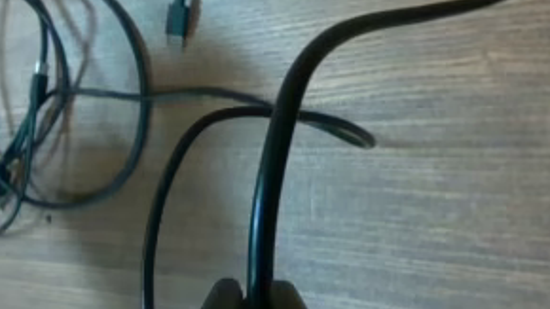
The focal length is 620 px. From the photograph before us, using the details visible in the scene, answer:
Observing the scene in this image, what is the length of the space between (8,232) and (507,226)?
292 mm

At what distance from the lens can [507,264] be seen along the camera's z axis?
237 millimetres

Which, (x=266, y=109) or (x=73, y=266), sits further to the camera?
(x=73, y=266)

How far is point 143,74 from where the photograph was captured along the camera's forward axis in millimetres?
326

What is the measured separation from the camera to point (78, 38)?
1.160 feet

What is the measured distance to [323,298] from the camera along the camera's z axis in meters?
0.275

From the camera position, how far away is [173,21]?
0.314 m

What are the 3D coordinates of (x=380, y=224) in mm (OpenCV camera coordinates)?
(43, 29, 262)

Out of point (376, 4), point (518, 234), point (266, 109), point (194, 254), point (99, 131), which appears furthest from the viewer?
point (99, 131)

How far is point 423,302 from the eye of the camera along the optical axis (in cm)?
25.4

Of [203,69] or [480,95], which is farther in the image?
[203,69]

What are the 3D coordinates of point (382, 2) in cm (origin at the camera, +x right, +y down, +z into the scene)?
(4.6, -6.5, 26.0)

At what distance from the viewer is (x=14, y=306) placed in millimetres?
379

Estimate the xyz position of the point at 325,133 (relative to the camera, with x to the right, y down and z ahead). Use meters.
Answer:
(0.022, -0.010, 0.274)

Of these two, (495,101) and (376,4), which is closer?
(495,101)

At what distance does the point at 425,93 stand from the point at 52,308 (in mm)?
247

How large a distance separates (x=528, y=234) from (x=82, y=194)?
234 millimetres

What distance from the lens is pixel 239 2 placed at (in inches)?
11.66

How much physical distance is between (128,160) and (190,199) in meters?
0.046

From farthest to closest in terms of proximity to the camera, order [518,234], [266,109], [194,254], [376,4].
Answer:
[194,254]
[266,109]
[376,4]
[518,234]

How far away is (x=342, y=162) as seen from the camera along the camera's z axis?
0.270 meters

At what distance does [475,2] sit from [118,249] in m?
0.219

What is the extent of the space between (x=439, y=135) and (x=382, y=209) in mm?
39
